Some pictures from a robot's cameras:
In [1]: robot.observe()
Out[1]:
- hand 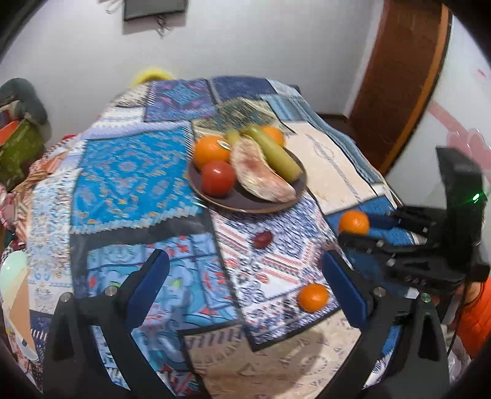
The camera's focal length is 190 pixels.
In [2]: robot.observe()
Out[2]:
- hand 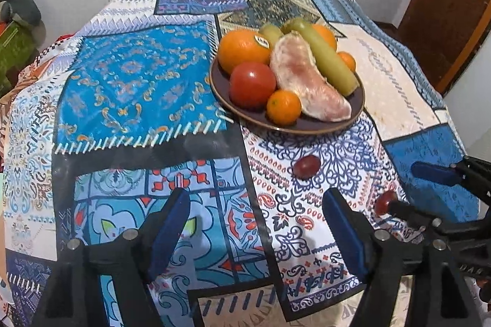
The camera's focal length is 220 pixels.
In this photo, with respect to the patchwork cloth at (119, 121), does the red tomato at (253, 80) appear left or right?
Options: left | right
right
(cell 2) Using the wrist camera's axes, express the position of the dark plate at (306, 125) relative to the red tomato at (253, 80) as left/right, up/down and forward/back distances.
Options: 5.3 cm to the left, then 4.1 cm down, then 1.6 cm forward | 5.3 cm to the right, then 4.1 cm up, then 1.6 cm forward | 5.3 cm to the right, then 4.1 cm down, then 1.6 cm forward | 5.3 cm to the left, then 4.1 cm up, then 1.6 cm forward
5.3 cm to the right, then 4.1 cm down, then 1.6 cm forward
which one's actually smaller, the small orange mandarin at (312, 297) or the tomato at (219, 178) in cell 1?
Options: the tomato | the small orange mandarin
the small orange mandarin
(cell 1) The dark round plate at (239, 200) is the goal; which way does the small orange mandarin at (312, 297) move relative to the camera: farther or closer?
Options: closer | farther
farther
